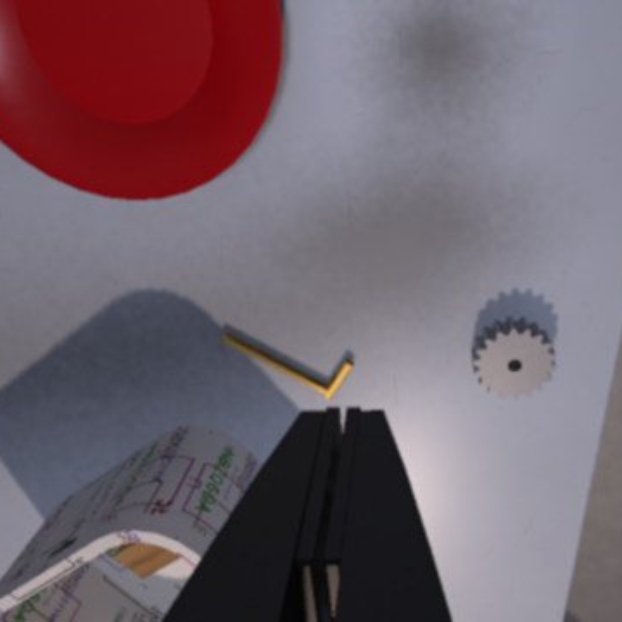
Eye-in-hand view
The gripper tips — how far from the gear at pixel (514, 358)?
around 24.2 centimeters
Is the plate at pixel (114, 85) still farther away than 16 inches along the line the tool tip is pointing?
no
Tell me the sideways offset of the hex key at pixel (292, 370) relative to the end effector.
left 5.7 centimeters
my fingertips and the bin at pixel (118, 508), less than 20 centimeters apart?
no
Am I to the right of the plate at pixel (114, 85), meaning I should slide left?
yes
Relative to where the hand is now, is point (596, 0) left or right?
right
